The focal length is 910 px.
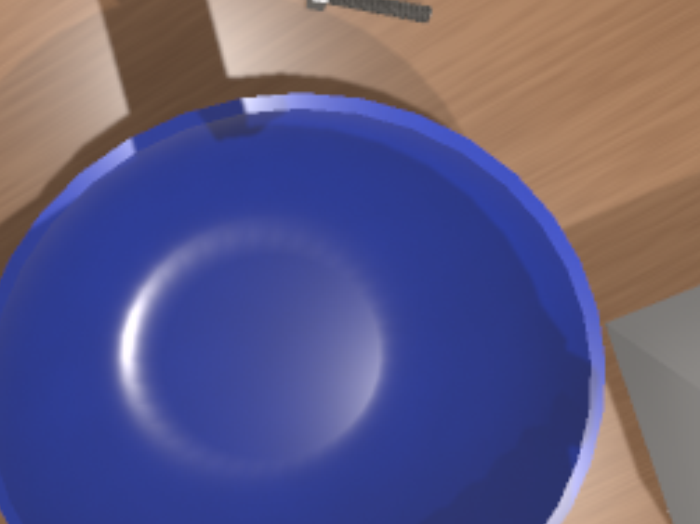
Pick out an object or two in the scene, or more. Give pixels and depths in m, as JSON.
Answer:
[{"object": "bowl", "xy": [288, 386], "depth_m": 0.228}, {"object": "bolt", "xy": [363, 1], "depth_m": 0.207}]

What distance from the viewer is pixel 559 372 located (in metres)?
0.215

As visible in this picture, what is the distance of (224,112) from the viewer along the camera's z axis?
17.7 cm

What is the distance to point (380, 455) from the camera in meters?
0.236

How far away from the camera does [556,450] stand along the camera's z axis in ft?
0.713

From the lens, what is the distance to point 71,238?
0.189 metres

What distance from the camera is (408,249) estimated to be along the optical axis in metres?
0.221
